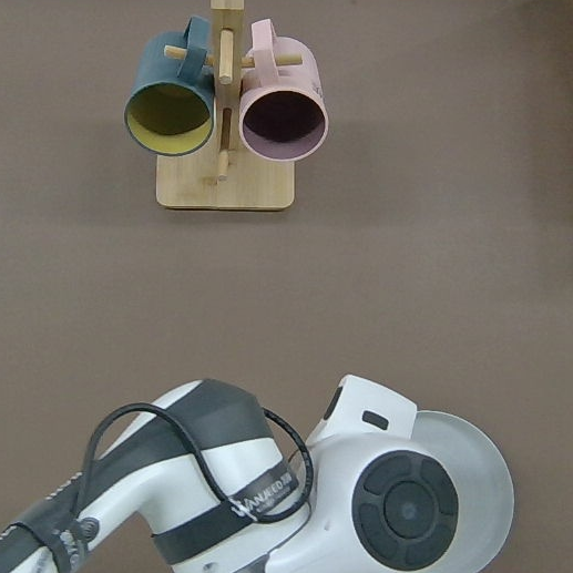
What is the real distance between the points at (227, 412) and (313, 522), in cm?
8.4
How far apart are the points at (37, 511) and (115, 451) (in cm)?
5.5
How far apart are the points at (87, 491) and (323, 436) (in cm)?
21.0
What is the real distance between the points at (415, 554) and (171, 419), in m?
0.16
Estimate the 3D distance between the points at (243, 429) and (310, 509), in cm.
7.6
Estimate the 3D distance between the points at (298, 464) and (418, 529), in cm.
14.6
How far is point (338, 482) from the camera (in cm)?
45.9
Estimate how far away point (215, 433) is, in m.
0.47
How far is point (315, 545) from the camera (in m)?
0.45
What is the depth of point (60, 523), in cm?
42.1
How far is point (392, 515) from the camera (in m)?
0.44
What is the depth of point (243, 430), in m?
0.48
